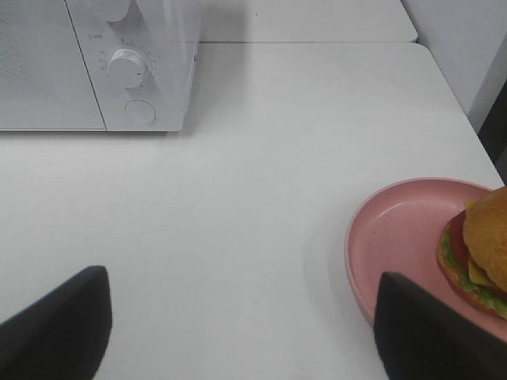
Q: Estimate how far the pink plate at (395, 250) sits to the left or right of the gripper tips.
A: 145 millimetres right
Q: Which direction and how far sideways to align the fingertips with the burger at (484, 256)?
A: 188 millimetres right
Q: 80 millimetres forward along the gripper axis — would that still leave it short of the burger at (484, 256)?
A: yes
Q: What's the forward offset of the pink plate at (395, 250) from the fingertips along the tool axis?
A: 250 millimetres
